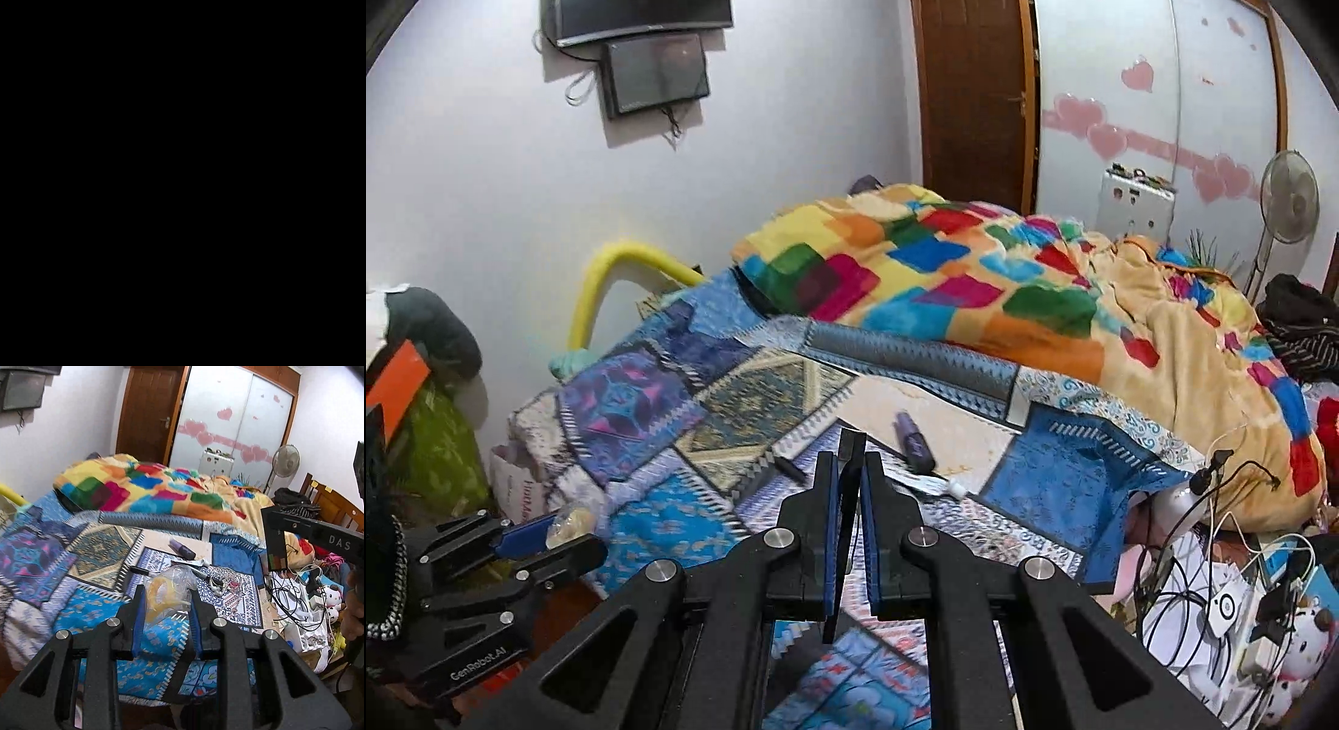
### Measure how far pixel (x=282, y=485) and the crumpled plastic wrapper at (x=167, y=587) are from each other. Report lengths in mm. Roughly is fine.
2281 mm.

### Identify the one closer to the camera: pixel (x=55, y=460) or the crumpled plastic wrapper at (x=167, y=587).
The crumpled plastic wrapper at (x=167, y=587).

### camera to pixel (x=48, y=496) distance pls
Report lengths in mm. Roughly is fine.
542 mm.

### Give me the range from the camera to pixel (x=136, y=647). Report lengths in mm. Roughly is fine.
66 mm.

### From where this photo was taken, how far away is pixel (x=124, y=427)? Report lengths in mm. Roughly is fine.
2089 mm.

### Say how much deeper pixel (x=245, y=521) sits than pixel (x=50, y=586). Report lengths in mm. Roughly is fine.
408 mm.

